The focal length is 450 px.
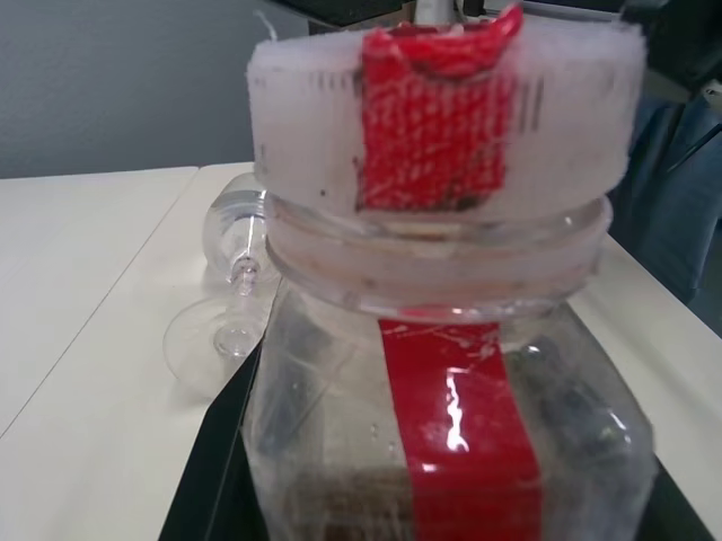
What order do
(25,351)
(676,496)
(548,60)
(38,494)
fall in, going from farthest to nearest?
(25,351), (38,494), (548,60), (676,496)

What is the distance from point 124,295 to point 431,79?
12.56 inches

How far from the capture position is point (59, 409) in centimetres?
23.9

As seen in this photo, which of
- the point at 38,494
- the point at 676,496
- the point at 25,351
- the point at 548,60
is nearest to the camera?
the point at 676,496

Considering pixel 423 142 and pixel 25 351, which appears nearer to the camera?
pixel 423 142

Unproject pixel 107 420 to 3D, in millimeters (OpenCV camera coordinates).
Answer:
(-134, 78, 232)

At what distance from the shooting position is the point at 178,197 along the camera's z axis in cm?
47.0

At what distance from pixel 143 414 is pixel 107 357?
0.196 feet

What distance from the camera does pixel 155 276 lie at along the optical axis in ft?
1.130

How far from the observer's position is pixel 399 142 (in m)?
0.083

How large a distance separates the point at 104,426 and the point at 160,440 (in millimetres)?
35

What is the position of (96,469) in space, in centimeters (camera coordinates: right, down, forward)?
(-12.6, 9.3, 20.9)

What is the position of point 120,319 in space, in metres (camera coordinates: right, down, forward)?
(-0.165, 0.031, 0.301)

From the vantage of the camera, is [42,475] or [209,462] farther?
[42,475]

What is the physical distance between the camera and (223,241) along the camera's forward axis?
0.929ft

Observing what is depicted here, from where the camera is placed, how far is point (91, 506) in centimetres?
19.3

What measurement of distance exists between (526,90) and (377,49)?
0.090 ft

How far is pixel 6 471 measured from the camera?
0.689 ft

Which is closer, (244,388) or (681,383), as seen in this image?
(244,388)

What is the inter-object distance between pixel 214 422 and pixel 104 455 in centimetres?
19.2

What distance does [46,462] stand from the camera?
0.699ft

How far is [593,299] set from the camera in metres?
0.303

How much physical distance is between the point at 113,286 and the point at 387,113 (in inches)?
12.91
